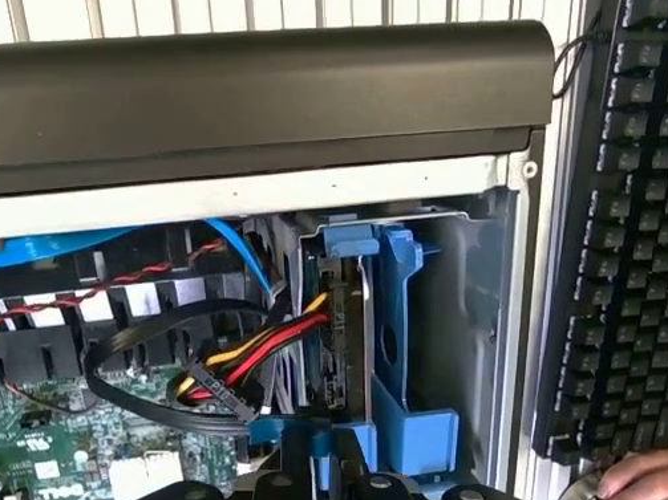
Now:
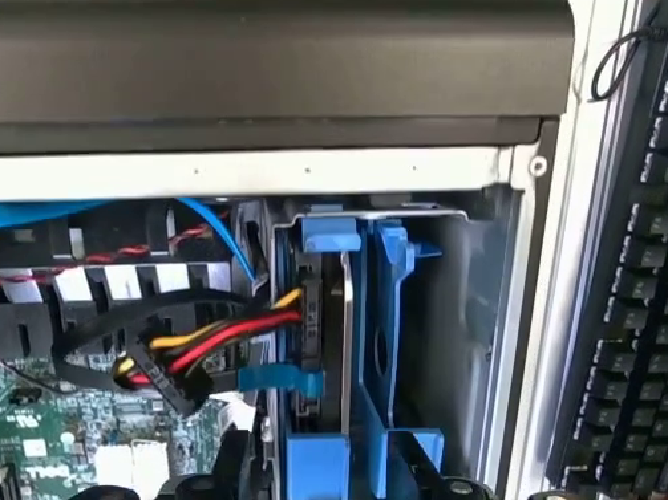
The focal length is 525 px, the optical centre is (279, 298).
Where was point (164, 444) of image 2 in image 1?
[175, 454]
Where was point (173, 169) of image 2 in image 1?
[214, 193]
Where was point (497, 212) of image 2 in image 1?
[491, 211]
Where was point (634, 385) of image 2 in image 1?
[605, 355]
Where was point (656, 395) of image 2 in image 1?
[625, 363]
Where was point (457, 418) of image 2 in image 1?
[465, 398]
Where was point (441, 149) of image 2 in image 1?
[448, 160]
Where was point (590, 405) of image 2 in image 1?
[567, 377]
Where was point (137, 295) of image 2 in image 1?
[156, 310]
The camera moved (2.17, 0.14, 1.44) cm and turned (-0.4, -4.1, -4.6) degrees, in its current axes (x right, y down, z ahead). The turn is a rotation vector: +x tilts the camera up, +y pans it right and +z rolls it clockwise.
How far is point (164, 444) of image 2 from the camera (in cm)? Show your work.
Same point in image 1: (175, 454)
Lens distortion: small
Corrected for the turn = (175, 454) rotated by (0.4, 4.1, 4.6) degrees = (202, 441)
Shift in x = 202 - 164 = 38 px
Pixels from centre = 202 - 279 = -77 px
Depth = (focal length * move right - pixels from centre * move ahead) / shift = (525 * 2.17 - (-77) * 1.44) / 38 = (1139.25 - (-110.88)) / 38 = 1250.13 / 38 = 32.9 cm
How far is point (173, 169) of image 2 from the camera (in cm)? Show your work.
Same point in image 1: (214, 193)
Lens distortion: small
Corrected for the turn = (214, 193) rotated by (0.4, 4.1, 4.6) degrees = (260, 186)
Shift in x = 260 - 173 = 87 px
Pixels from centre = 260 - 279 = -19 px
Depth = (focal length * move right - pixels from centre * move ahead) / shift = (525 * 2.17 - (-19) * 1.44) / 87 = (1139.25 - (-27.36)) / 87 = 1166.61 / 87 = 13.4 cm
